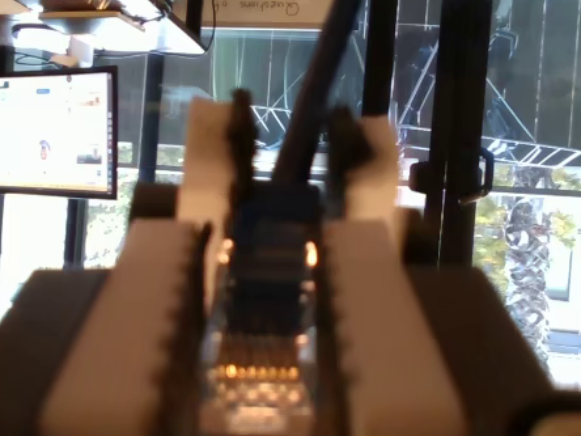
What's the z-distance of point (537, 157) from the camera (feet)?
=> 9.9 feet
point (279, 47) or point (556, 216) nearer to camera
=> point (279, 47)
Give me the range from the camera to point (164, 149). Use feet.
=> 9.1 feet
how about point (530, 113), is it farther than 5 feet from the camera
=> yes
